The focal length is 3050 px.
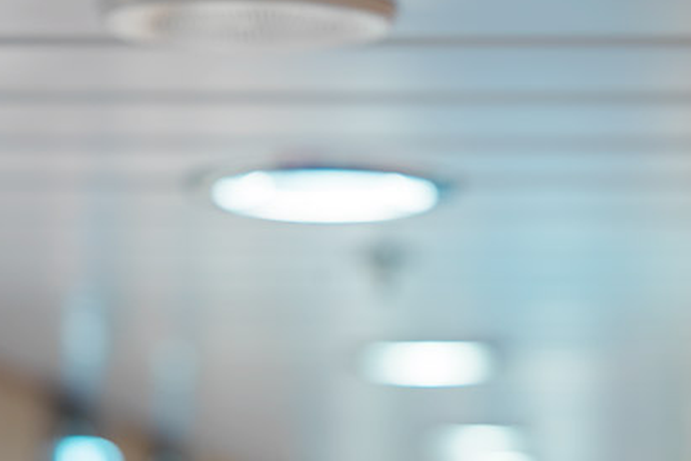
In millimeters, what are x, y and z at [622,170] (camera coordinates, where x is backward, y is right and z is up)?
(-5643, 513, 110)

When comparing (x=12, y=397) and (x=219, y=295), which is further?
(x=12, y=397)

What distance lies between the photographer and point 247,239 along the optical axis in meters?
6.79

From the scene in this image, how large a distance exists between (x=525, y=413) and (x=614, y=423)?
2.69 feet

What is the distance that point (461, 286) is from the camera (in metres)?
7.95

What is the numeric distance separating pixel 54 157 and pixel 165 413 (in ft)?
26.9

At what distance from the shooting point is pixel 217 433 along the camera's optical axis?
50.1ft

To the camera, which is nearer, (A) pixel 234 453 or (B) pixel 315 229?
(B) pixel 315 229

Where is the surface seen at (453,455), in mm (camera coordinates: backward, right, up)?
(-17799, 627, -1308)

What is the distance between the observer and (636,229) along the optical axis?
655 cm

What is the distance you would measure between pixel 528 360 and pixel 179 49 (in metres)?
6.29

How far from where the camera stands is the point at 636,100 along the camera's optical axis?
485 centimetres

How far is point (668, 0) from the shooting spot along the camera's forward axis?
4.02 metres

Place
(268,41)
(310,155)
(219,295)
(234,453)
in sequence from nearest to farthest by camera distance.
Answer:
(268,41) < (310,155) < (219,295) < (234,453)

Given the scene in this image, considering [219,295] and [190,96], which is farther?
[219,295]

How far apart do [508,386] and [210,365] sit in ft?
5.37

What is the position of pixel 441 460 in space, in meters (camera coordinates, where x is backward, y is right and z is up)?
(-18.61, 0.58, -1.40)

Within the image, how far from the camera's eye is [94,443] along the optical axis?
1382 cm

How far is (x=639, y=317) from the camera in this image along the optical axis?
866cm

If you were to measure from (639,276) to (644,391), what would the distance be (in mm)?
4524

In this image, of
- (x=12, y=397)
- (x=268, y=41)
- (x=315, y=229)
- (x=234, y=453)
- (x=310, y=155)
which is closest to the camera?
(x=268, y=41)

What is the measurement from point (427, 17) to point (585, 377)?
738cm

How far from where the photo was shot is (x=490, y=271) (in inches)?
296
